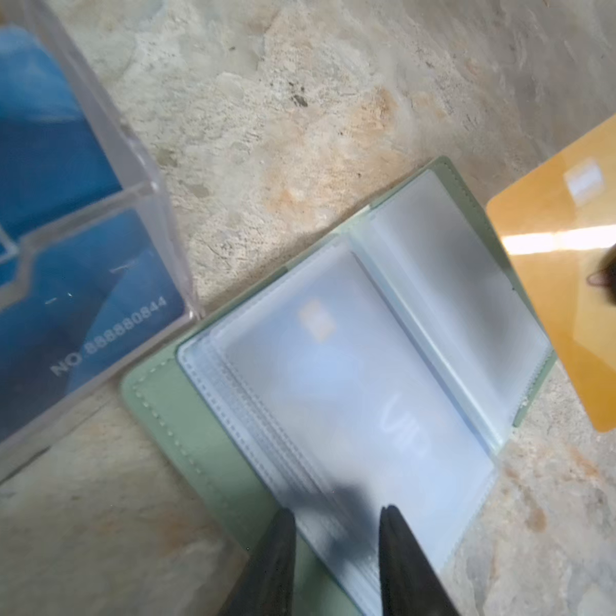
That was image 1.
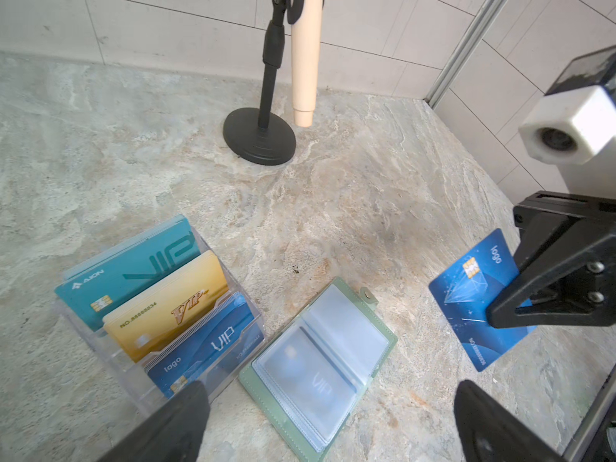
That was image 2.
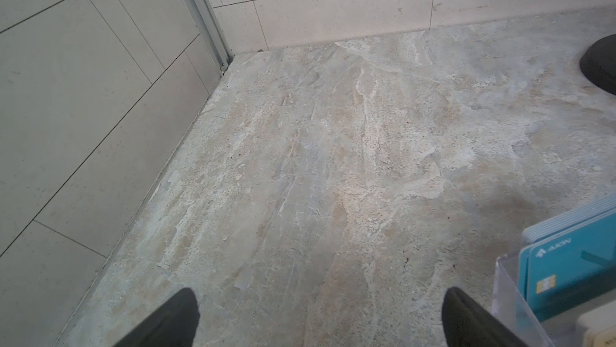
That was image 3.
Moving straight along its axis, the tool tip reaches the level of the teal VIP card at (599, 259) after 2.9 cm.
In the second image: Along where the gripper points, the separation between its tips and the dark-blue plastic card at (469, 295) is 6.8 cm.
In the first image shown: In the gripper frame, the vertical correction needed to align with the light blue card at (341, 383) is 2.6 cm up.
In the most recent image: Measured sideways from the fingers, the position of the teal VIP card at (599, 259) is 14.2 cm to the right.
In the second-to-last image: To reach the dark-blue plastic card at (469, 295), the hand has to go right.
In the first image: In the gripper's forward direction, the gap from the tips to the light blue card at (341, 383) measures 2.5 cm.
